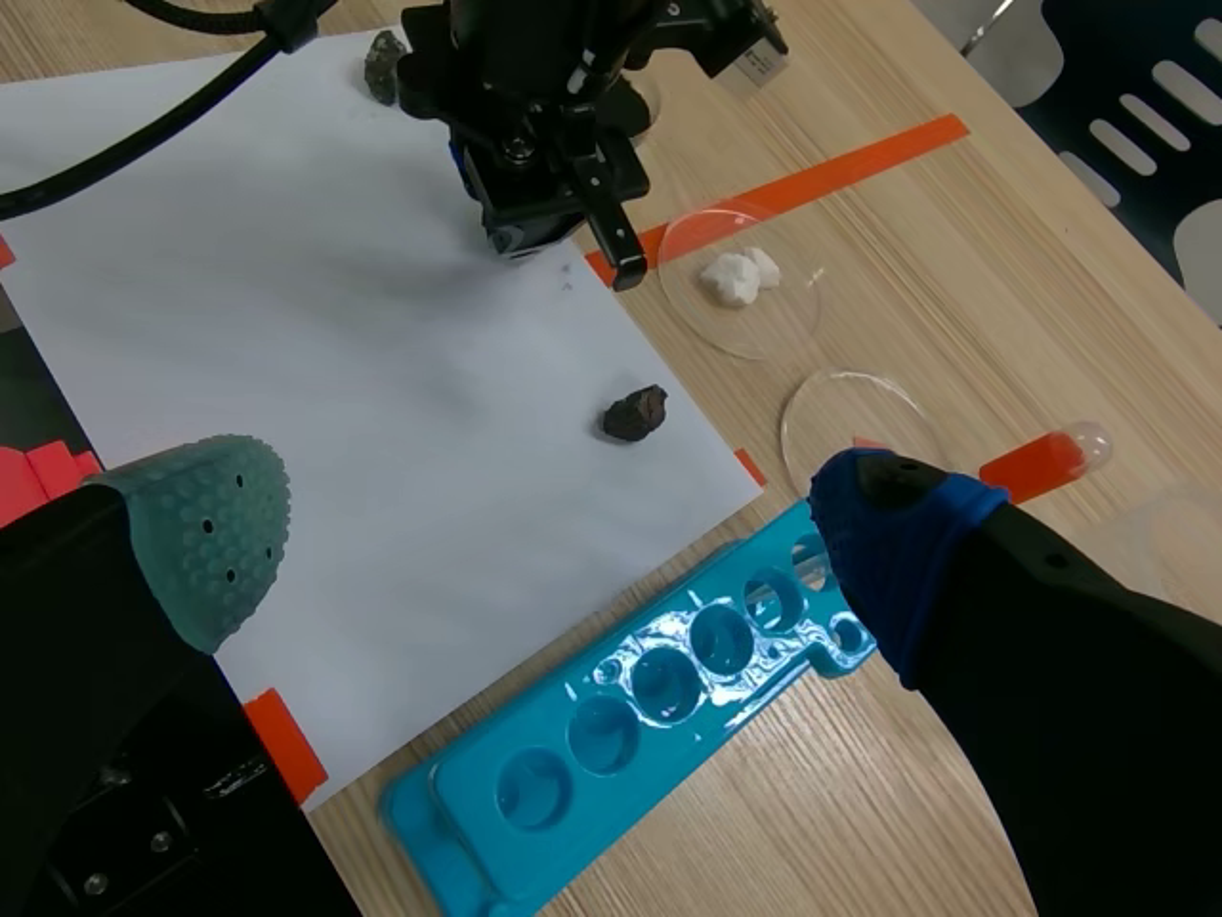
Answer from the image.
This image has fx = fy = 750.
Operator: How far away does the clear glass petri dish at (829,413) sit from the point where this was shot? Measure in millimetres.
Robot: The clear glass petri dish at (829,413) sits about 363 millimetres away.
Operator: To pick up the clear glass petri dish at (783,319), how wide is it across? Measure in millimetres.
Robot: Best guess: 90 millimetres.
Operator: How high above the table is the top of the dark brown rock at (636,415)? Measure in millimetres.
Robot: It reaches 21 millimetres.
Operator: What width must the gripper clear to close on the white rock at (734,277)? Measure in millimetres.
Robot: Somewhere near 25 millimetres.
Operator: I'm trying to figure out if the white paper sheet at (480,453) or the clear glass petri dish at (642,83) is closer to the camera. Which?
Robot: The white paper sheet is in front.
